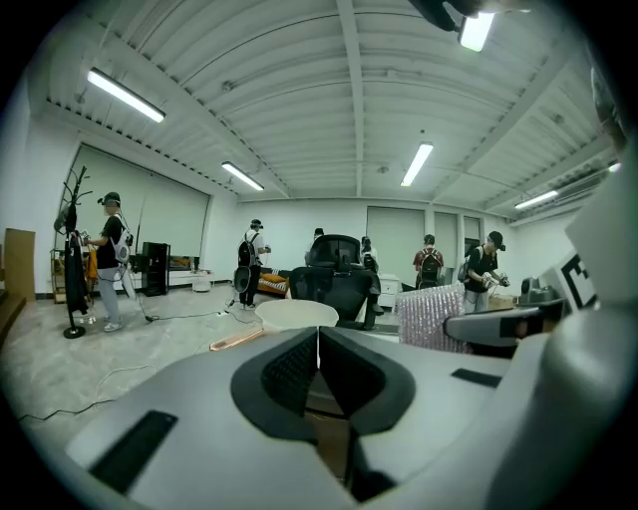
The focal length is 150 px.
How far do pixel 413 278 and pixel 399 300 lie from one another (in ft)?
13.427

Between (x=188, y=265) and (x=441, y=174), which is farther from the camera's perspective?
(x=188, y=265)

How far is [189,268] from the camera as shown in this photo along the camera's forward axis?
3.390 m

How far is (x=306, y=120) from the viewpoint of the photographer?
164.4cm

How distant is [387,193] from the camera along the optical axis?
11.419 ft

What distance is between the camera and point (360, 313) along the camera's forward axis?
0.961m

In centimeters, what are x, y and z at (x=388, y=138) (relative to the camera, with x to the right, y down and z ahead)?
(105.7, -172.8, 180.3)

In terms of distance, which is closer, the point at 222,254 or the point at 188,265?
the point at 188,265

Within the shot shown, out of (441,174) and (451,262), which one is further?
(451,262)

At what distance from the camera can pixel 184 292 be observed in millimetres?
2691

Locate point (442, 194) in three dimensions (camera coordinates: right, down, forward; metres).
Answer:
(2.901, -1.382, 2.776)

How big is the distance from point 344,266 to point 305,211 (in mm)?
3656

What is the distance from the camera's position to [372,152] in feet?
7.221

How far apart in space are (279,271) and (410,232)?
3.622m

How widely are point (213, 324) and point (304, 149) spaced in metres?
3.136

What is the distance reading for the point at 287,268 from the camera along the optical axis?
13.532ft

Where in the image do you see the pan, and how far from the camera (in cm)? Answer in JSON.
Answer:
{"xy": [296, 314], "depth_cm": 65.5}

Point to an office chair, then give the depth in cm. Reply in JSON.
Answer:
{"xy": [339, 274], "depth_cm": 77.4}

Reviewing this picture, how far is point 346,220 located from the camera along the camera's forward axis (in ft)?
12.761
